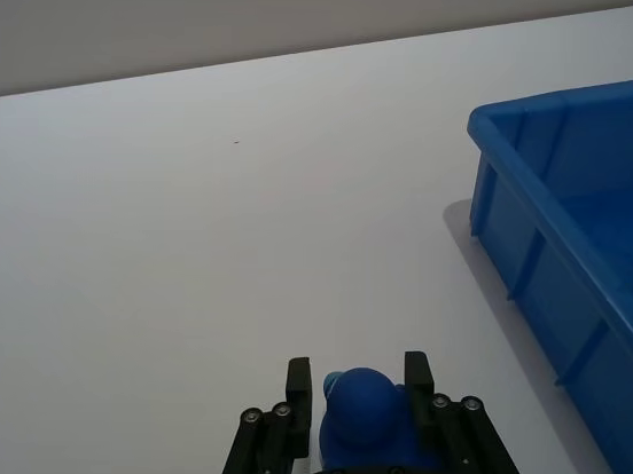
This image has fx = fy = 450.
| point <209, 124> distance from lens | 34.2 cm |
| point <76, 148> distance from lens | 32.5 cm |
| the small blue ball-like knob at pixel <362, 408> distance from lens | 14.6 cm |
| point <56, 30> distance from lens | 38.1 cm |
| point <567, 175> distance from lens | 23.7 cm |
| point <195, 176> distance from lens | 29.9 cm |
